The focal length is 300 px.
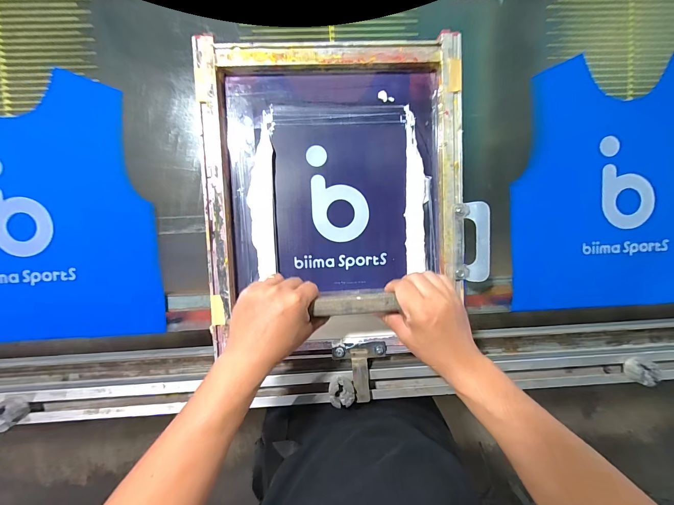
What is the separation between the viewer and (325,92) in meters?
0.483

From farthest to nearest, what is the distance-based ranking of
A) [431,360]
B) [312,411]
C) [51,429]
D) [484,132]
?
1. [51,429]
2. [484,132]
3. [312,411]
4. [431,360]

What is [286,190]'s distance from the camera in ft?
1.603

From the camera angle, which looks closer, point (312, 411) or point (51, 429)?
point (312, 411)

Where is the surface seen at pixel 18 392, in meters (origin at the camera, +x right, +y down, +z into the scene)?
(-0.496, 0.218, 0.472)

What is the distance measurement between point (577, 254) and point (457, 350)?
34.4 cm

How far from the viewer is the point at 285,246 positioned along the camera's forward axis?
49.6 centimetres

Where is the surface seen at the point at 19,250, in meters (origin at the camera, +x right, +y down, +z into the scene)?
(-0.499, -0.004, 0.478)

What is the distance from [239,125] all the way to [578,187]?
56.9cm

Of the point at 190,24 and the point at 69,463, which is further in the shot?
the point at 69,463

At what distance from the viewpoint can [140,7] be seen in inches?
18.65

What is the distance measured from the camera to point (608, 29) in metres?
0.515

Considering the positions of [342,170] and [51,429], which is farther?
[51,429]

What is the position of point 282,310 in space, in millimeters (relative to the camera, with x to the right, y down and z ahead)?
(-61, 65, 338)

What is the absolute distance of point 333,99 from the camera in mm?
485

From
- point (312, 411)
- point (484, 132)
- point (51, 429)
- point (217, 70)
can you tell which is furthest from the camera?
point (51, 429)

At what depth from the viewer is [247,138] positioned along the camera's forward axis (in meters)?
0.483

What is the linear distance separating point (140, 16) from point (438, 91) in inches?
18.87

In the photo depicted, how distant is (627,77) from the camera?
1.636ft

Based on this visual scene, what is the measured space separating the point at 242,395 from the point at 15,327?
65.2 cm

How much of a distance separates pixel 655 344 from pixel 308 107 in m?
0.696

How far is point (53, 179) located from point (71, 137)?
0.076 meters

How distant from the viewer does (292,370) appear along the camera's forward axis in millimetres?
510
